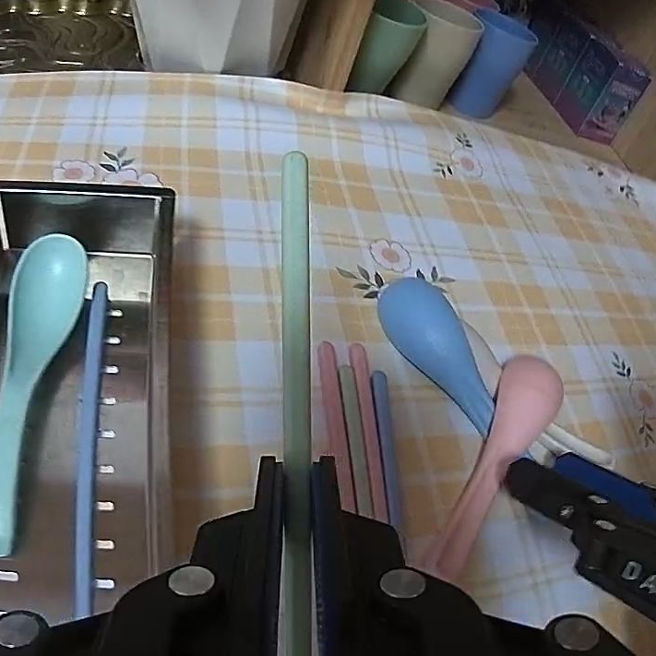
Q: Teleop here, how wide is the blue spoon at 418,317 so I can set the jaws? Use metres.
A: approx. 0.03 m
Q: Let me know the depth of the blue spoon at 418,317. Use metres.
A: approx. 0.28 m
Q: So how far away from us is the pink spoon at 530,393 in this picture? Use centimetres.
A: approx. 28 cm
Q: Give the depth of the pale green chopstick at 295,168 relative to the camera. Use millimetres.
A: approx. 156 mm
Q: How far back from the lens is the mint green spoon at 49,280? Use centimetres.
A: approx. 24 cm
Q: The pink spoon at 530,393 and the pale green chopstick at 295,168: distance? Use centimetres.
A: approx. 19 cm
